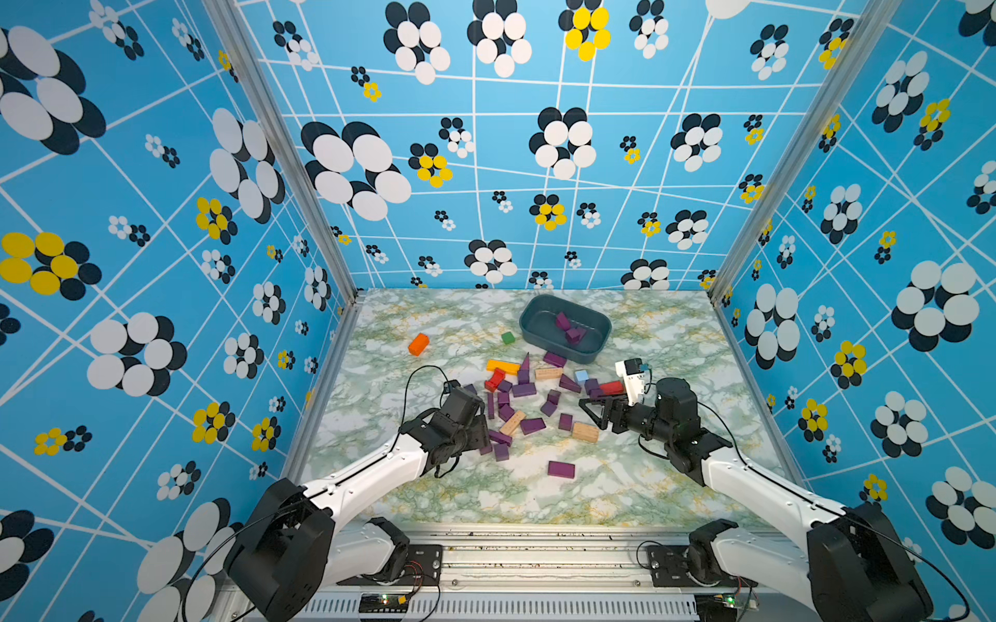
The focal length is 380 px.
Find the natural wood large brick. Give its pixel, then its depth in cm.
(581, 431), 90.5 cm
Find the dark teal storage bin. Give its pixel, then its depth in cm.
(571, 333), 108.4 cm
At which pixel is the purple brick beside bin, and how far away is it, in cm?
(551, 358), 105.8 cm
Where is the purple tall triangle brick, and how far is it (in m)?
(524, 379), 1.012 m
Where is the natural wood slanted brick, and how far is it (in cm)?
(508, 429), 92.6 cm
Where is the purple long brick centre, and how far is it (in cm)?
(529, 426), 93.7 cm
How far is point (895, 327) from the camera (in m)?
0.687
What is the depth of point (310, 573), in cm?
42.4
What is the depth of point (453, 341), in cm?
110.8
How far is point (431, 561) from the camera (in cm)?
75.3
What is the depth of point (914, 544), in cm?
65.8
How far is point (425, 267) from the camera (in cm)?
120.2
